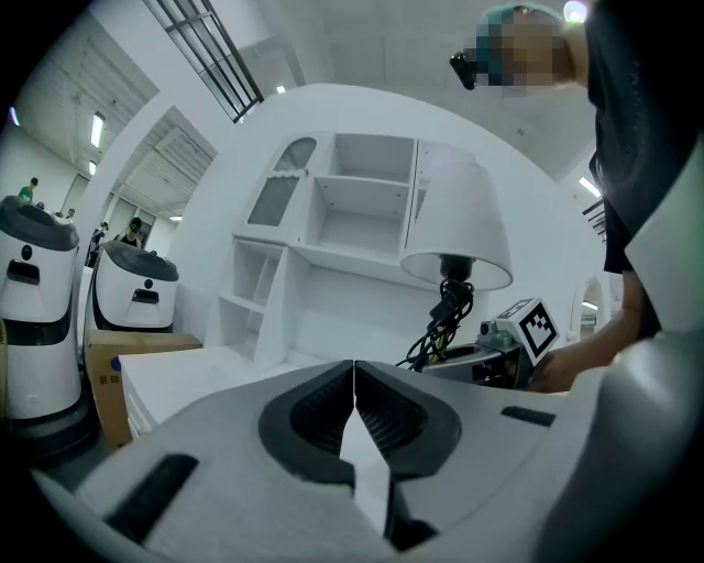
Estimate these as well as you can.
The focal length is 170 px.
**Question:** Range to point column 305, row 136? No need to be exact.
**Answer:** Close to 683mm.

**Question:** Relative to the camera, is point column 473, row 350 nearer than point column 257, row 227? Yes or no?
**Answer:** Yes

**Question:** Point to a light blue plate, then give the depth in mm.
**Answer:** This image doesn't seem to have a light blue plate in it.

